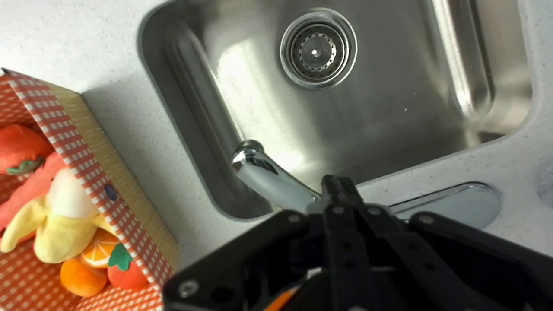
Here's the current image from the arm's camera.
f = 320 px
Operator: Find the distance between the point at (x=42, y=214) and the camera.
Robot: about 31.6 cm
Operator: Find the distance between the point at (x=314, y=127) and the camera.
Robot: about 51.5 cm
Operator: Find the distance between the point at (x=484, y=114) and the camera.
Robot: about 44.2 cm
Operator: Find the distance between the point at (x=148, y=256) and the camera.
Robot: about 32.5 cm
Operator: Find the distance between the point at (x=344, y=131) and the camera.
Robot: about 51.0 cm
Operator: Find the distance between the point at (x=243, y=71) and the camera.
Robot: about 49.4 cm
